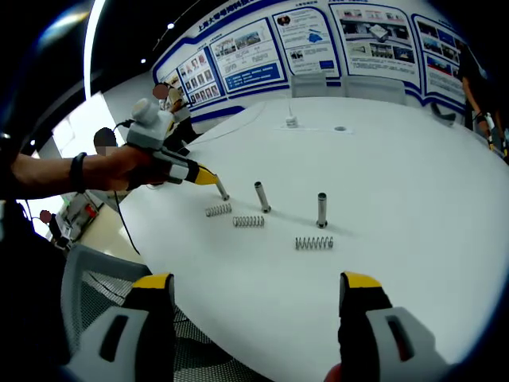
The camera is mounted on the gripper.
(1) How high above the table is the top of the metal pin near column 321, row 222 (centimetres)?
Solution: roughly 5.7 centimeters
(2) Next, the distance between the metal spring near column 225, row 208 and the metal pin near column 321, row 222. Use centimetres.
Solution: roughly 18.0 centimeters
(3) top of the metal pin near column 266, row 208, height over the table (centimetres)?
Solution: roughly 5.7 centimeters
